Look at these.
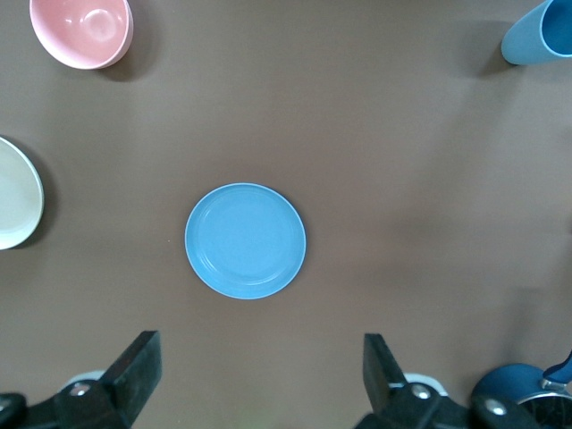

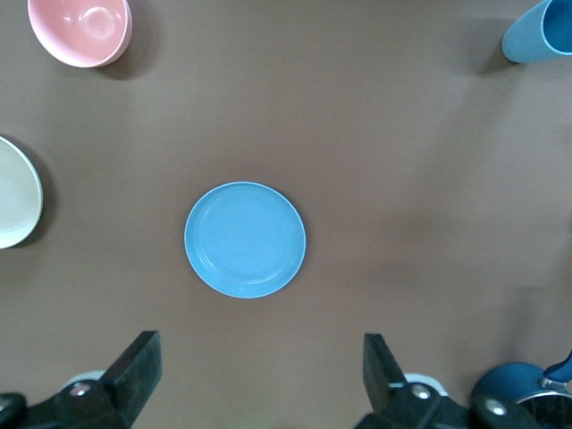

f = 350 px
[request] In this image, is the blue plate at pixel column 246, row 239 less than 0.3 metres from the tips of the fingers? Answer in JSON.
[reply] {"answer": false}
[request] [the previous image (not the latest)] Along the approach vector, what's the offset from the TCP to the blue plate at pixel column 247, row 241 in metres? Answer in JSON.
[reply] {"answer_m": 0.419}
